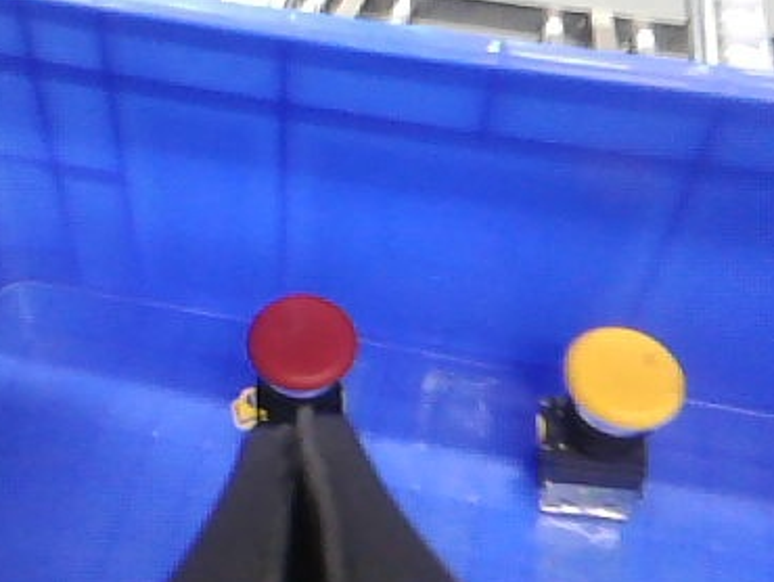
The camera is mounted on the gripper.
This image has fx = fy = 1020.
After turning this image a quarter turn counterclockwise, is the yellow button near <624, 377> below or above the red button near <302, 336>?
above

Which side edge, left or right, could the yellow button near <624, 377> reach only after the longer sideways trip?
left

